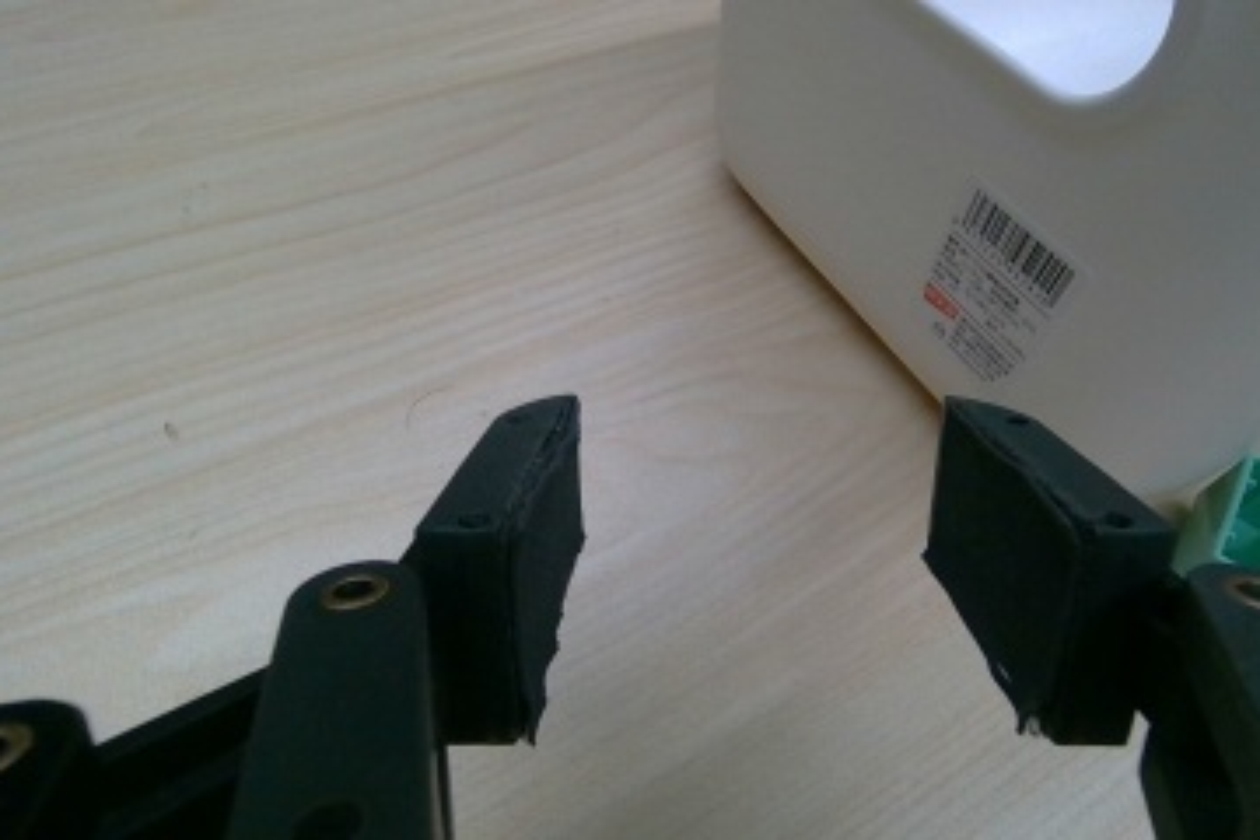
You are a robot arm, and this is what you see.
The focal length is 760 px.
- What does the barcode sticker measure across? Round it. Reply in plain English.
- To fit around the barcode sticker, the fingers should spread 0.03 metres.
